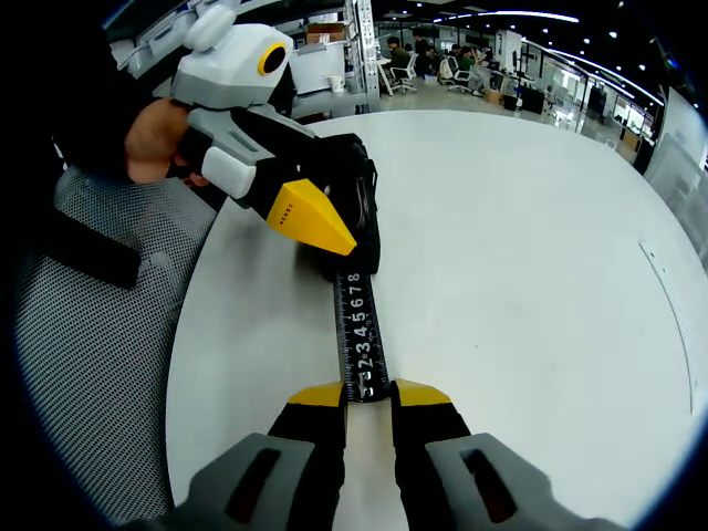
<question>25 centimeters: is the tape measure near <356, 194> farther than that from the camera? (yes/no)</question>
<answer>no</answer>
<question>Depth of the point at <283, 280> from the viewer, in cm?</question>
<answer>I'd estimate 17.9 centimeters.</answer>
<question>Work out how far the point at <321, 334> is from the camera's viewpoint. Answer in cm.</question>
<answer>The point at <321, 334> sits about 14.9 centimeters away.</answer>
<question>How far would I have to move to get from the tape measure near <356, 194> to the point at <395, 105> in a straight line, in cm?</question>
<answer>Just about 338.7 centimeters.</answer>
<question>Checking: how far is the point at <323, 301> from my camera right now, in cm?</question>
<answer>Its depth is about 16.4 centimeters.</answer>
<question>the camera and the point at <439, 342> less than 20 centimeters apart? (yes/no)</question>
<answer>yes</answer>
